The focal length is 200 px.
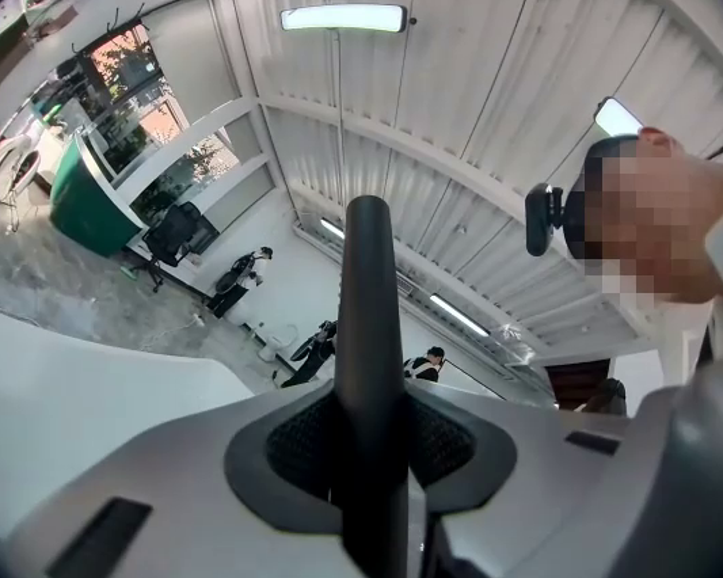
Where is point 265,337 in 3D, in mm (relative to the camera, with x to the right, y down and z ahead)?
(-2043, 1035, 4084)

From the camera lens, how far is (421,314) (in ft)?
13.421

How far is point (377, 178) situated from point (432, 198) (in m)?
0.764

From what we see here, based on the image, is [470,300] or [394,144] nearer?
[394,144]

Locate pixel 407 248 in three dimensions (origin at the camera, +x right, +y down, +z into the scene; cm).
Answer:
(73.8, -64.1, 318.1)

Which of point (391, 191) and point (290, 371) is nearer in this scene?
point (391, 191)

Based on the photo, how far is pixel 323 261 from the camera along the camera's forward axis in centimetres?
466.5

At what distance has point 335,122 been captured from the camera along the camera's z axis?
5.904 ft

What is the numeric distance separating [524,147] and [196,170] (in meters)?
3.842

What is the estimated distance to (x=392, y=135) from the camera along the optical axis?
164.2 cm

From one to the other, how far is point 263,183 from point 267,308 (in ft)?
8.468

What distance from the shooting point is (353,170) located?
101.00 inches

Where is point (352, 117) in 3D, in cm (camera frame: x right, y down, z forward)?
(-10.7, -179.8, 175.0)

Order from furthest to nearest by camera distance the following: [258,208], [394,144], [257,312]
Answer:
1. [257,312]
2. [258,208]
3. [394,144]

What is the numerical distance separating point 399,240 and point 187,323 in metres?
3.276

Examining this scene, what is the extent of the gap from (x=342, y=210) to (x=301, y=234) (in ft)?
5.525

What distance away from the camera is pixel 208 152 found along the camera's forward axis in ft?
7.131

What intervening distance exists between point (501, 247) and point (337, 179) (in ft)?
8.231

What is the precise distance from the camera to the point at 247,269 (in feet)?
11.391

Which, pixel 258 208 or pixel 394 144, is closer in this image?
pixel 394 144

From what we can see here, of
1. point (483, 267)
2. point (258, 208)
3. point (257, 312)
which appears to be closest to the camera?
point (483, 267)

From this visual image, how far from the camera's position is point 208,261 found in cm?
321.4

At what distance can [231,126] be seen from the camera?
7.099 feet
